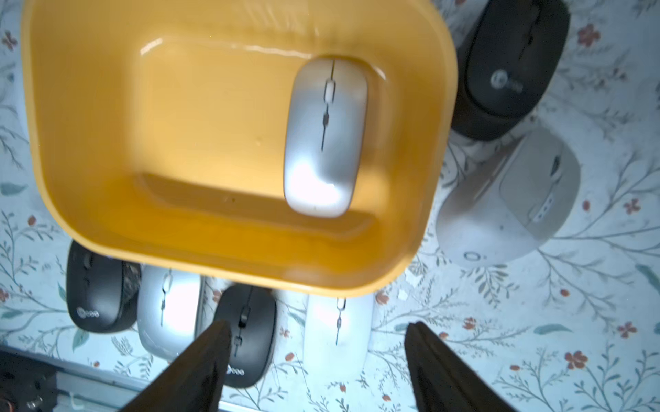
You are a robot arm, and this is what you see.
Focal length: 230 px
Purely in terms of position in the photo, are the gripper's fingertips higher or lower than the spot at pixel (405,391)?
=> higher
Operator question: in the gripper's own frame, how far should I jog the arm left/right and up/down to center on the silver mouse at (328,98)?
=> 4 mm to the right, 76 mm up
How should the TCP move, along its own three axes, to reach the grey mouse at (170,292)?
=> 136 mm to the left, 73 mm down, 88 mm forward
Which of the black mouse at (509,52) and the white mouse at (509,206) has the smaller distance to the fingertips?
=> the white mouse
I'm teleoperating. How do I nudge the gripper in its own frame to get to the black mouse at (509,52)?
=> 126 mm to the right, 102 mm up, 120 mm forward
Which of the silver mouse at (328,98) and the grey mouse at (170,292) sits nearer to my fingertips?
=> the silver mouse
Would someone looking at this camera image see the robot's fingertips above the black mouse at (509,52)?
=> no
